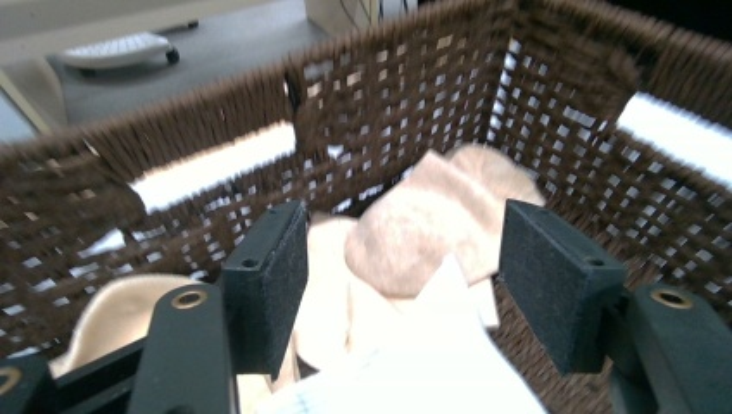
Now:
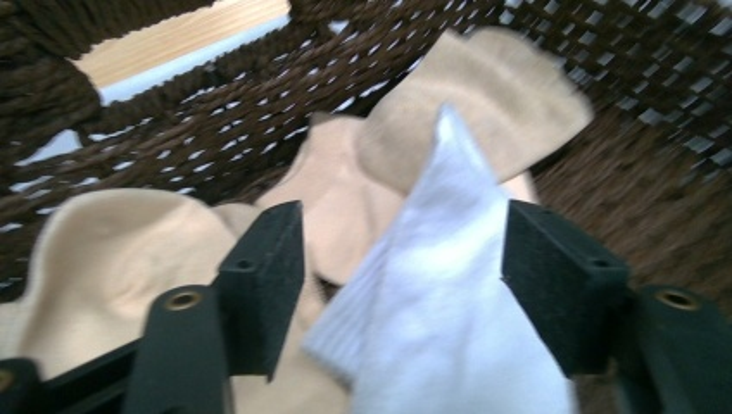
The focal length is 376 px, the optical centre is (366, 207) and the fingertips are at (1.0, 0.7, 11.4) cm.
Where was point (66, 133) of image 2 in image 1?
[114, 231]
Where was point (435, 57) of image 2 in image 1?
[420, 172]
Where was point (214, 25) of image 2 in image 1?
[235, 154]
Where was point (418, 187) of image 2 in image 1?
[395, 287]
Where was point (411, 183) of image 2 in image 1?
[388, 284]
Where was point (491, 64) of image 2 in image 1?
[467, 181]
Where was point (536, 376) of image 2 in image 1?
out of view
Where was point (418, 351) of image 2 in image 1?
out of view
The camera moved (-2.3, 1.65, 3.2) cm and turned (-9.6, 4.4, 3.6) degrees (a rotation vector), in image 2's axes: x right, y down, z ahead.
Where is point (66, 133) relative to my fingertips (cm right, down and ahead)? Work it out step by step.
In image 1: (114, 231)
Lens distortion: small
Corrected for the turn = (114, 231) rotated by (9.6, -4.4, -3.6) degrees = (70, 185)
Shift in y = 185 - 133 = 52 px
Pixels from centre = 185 - 207 = -22 px
Depth = (focal length * move down - pixels from centre * move ahead) / shift = (376 * 1.65 - (-22) * 3.2) / 52 = (620.4 - (-70.4)) / 52 = 690.8 / 52 = 13.3 cm
Right of the camera = (x - centre x) * depth / focal length = (66 - 366) * 13.3 / 376 = -10.6 cm
Down from the camera = (y - centre y) * depth / focal length = (133 - 207) * 13.3 / 376 = -2.6 cm
Offset = (right, down, depth) - fingertips = (-10.6, -2.6, 13.3) - (1.0, 0.7, 11.4) = (-11.6, -3.3, 1.9) cm
Is that point where the fingertips would close? no
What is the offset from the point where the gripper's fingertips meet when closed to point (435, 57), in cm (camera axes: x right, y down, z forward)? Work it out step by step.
In image 1: (420, 172)
Lens distortion: small
Corrected for the turn = (420, 172) rotated by (9.6, -4.4, -3.6) degrees = (388, 105)
Shift in y = 105 - 57 = 48 px
Pixels from centre = 105 - 207 = -102 px
Depth = (focal length * move down - pixels from centre * move ahead) / shift = (376 * 1.65 - (-102) * 3.2) / 48 = (620.4 - (-326.4)) / 48 = 946.8 / 48 = 19.7 cm
Right of the camera = (x - centre x) * depth / focal length = (435 - 366) * 19.7 / 376 = 3.6 cm
Down from the camera = (y - centre y) * depth / focal length = (57 - 207) * 19.7 / 376 = -7.9 cm
Offset = (right, down, depth) - fingertips = (3.6, -7.9, 19.7) - (1.0, 0.7, 11.4) = (2.6, -8.6, 8.3) cm
Is that point where the fingertips would close? no
